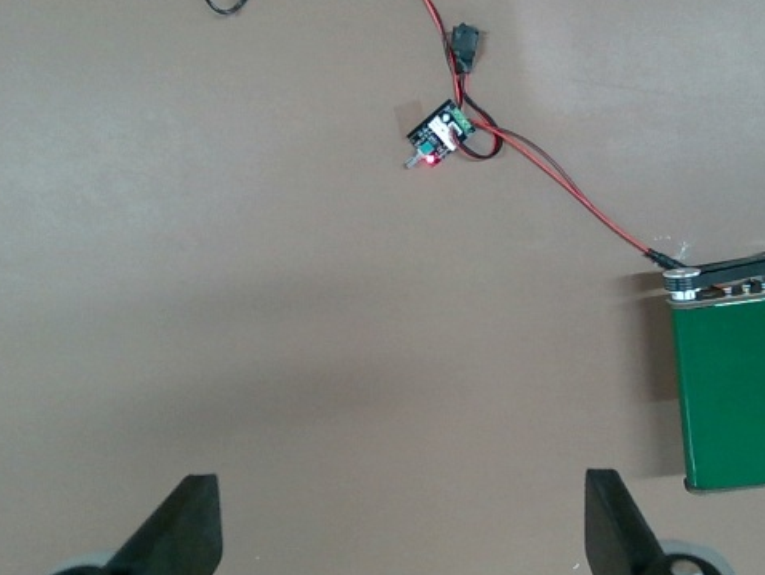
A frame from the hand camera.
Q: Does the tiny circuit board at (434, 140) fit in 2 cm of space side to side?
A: no
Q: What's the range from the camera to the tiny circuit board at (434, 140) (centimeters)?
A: 52.5 cm
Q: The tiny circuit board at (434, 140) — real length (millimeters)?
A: 65 mm
